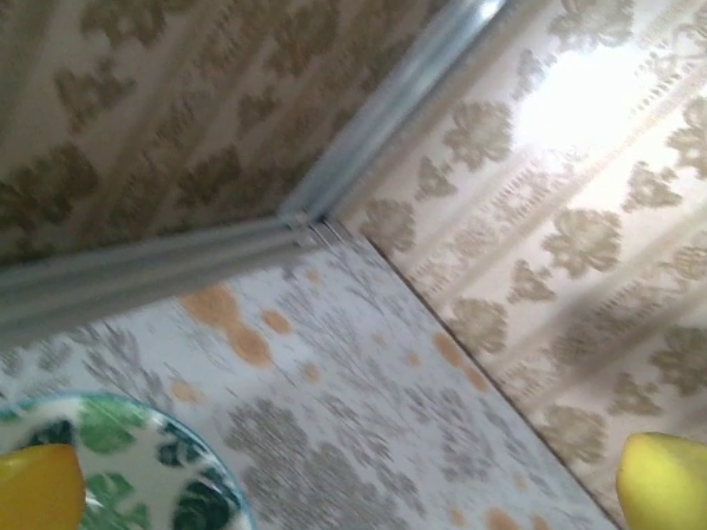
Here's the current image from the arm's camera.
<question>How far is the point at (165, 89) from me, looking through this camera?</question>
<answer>30.9 cm.</answer>
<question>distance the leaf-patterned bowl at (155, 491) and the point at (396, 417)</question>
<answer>22.6 cm.</answer>
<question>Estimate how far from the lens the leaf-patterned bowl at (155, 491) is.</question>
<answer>22.2 cm.</answer>
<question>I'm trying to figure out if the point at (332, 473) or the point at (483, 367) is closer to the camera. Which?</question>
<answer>The point at (332, 473).</answer>
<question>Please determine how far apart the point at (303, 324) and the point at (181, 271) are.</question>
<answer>9.9 cm.</answer>
